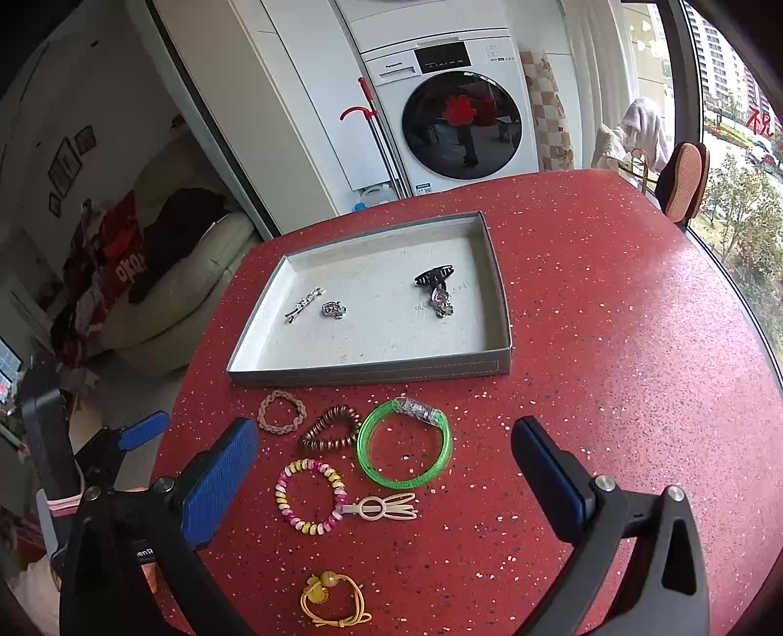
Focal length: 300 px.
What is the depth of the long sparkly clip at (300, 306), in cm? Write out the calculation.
Actual span ≈ 6.2 cm
Opposite edges: (286, 320), (320, 288)
Span in pixels = sqrt((320 - 286)^2 + (320 - 288)^2) = 47 px
Distance = focal length * actual span / span in pixels = 300 * 6.2 / 47 = 39.6 cm
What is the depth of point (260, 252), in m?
0.57
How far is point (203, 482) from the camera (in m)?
0.07
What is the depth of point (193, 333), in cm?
105.7
